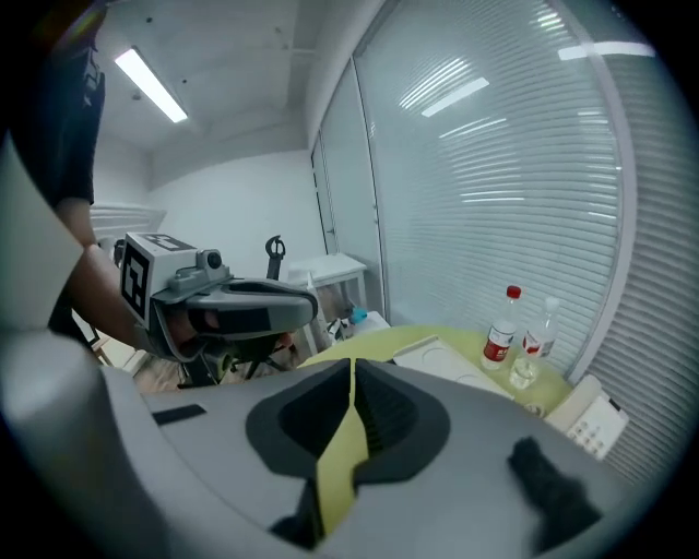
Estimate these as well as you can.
> At what distance from the camera does the surface at 386,246 appear (centimetres)? No need to be exact. Return JSON.
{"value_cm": 106}
> Depth to the surface at 354,137, please. Answer in centimetres. No need to be exact. Return JSON.
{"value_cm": 100}
> In the actual world, the surface at 323,163 is how far from the surface at 289,305 (centimetres)? No need to be exact. Return JSON.
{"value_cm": 229}
> Is the surface at 323,163 or the surface at 360,290 the nearer one? Return JSON.
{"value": "surface at 360,290"}
> Along the viewing direction, how far away is the surface at 469,345 (centimetres)? No need to be exact. Return JSON.
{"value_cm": 44}
> How far from the surface at 360,290 is the surface at 354,137 (centimetres)? No need to be exact. Return JSON.
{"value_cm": 120}
> Find which of the surface at 412,341 and the surface at 289,305 lies farther from the camera. Return JSON.
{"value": "surface at 412,341"}
